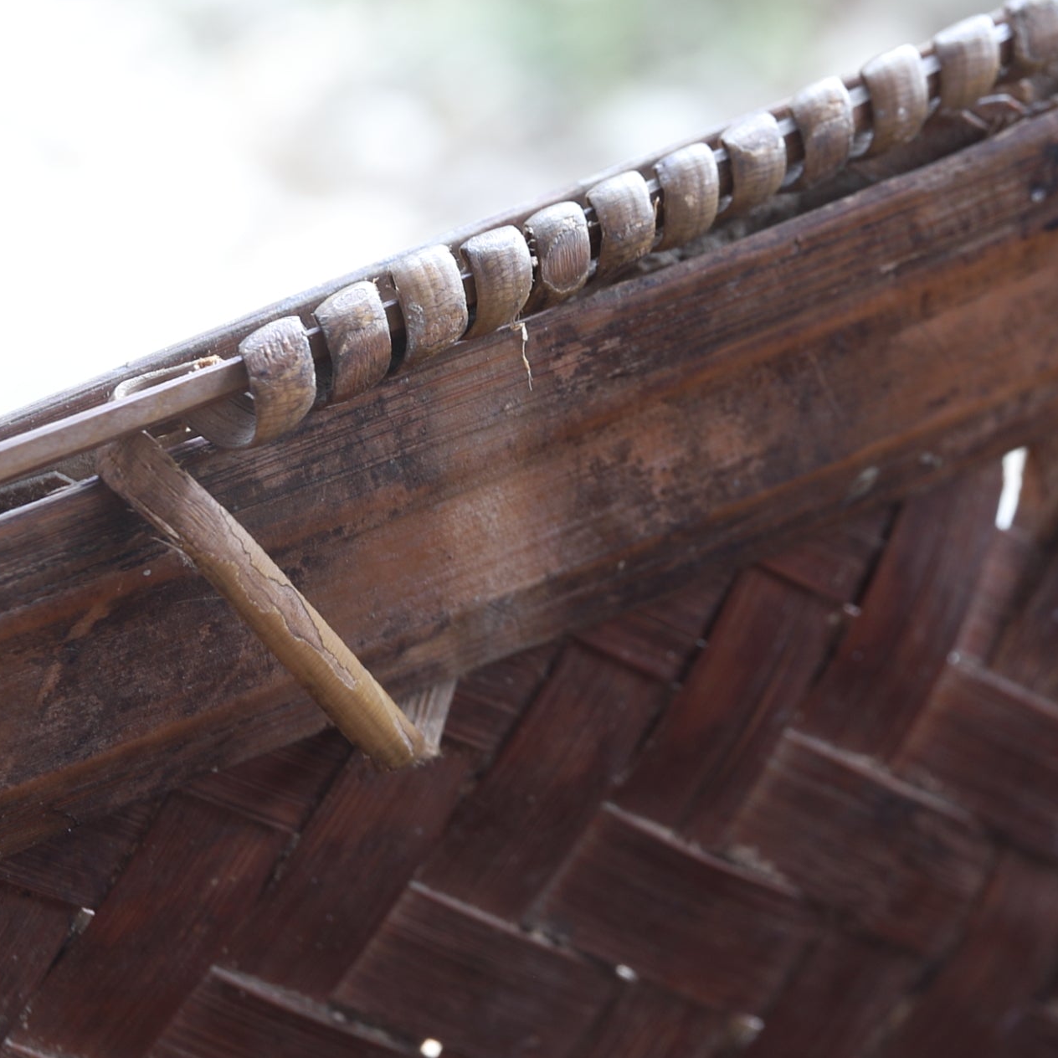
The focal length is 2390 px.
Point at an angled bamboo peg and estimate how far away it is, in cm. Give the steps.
Location: (264, 599)
Endpoints: (117, 444), (416, 762)
Span in the image = sqrt((416 - 117)^2 + (762 - 444)^2) = 436 px
Real span ≈ 4.3 cm
Distance from the camera = focal length * real span / span in the image = 2390 * 4.3 / 436 = 23.6 cm
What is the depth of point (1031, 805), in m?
0.301
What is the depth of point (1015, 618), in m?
0.294
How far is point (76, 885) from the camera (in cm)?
24.8
